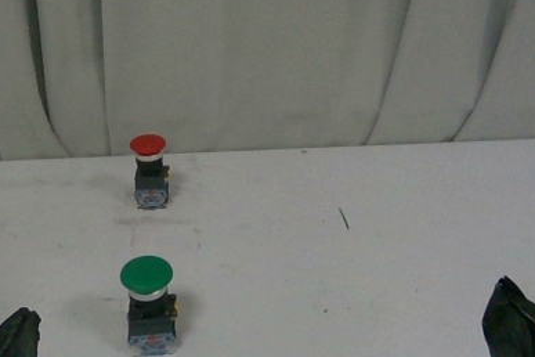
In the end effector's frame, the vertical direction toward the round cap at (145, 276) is down.
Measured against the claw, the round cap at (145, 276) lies left.
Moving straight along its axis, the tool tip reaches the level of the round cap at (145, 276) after 233 mm.
